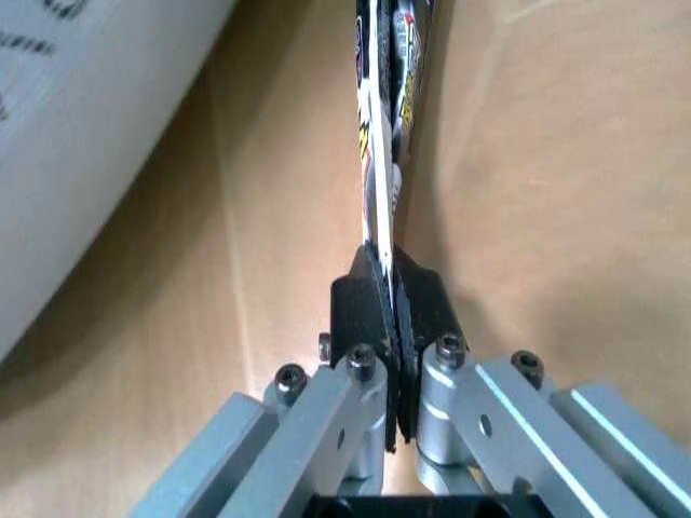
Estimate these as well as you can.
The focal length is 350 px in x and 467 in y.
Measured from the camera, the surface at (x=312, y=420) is 70 millimetres away.
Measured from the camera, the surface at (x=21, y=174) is 106 millimetres away.
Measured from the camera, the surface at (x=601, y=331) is 122 millimetres away.
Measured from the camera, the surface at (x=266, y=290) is 160 millimetres away.
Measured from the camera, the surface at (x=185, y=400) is 159 millimetres away.
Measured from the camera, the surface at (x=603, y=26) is 150 millimetres away.
